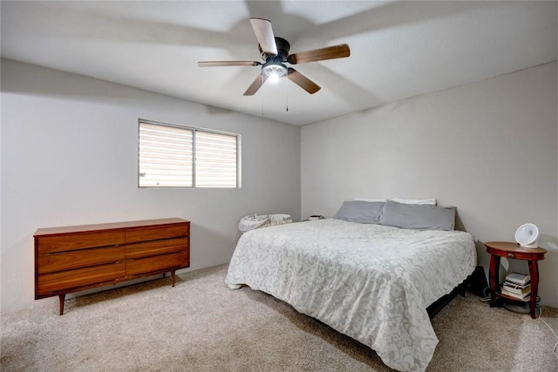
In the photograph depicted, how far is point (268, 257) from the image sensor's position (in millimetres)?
2410

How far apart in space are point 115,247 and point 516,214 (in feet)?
13.5

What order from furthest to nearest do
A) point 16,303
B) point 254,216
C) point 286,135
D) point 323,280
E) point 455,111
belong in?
point 286,135, point 254,216, point 455,111, point 16,303, point 323,280

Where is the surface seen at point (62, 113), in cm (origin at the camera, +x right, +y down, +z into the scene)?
(-225, -75, 257)

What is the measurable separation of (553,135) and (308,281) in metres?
2.74

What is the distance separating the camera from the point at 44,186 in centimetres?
248

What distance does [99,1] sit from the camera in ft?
5.29

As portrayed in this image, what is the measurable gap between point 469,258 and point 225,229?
3.03 meters

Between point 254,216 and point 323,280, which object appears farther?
point 254,216

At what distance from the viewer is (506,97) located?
2631 millimetres

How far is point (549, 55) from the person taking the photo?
226 cm

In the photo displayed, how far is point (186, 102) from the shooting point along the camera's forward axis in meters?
3.42

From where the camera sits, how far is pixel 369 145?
382 centimetres

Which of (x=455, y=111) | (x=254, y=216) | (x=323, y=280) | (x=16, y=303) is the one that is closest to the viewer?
(x=323, y=280)

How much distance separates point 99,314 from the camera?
7.41ft

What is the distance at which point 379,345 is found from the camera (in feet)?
4.89

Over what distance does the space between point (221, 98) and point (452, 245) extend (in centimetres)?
312

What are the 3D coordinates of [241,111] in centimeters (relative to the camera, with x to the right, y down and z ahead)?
(-60, -118, 389)

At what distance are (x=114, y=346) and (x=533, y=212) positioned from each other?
3896mm

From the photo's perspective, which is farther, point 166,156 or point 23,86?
point 166,156

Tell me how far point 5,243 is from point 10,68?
5.38 ft

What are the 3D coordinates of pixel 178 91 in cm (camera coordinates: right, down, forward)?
(-126, -119, 309)

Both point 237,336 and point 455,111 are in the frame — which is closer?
point 237,336
